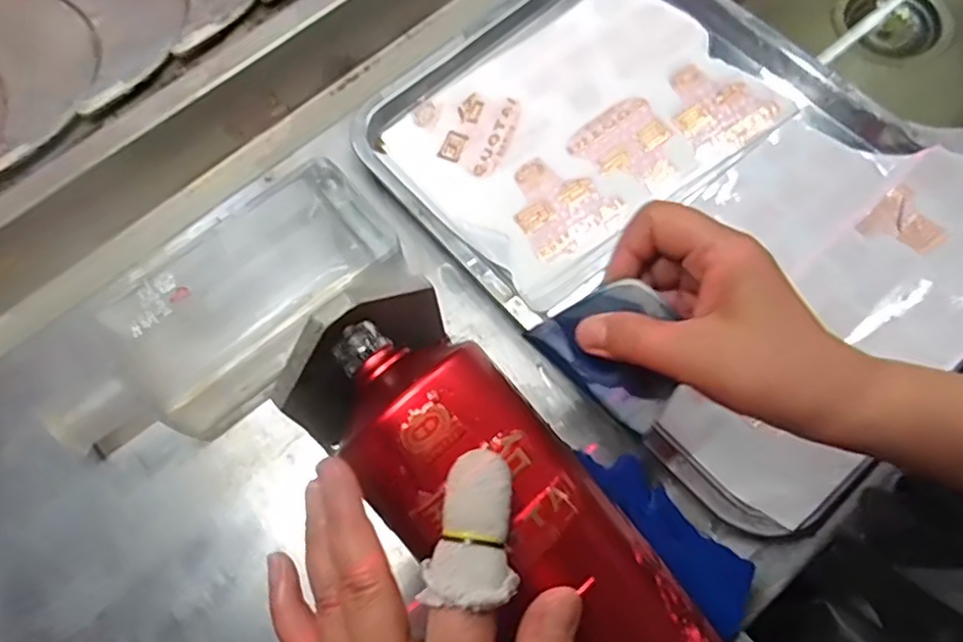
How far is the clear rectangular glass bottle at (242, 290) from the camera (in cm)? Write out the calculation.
Endpoints: (60, 442), (374, 206)
Real size: about 24.3 cm
Size in pixels = sqrt((374 - 60)^2 + (442 - 206)^2) = 393 px
Focal length: about 650 px
Depth = focal length * real size / size in pixels = 650 * 24.3 / 393 = 40.2 cm
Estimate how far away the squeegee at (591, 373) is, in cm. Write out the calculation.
Endpoints: (533, 327), (649, 430)
Real size: about 7.4 cm
Size in pixels = sqrt((649 - 533)^2 + (430 - 327)^2) = 155 px
Depth = focal length * real size / size in pixels = 650 * 7.4 / 155 = 31.0 cm
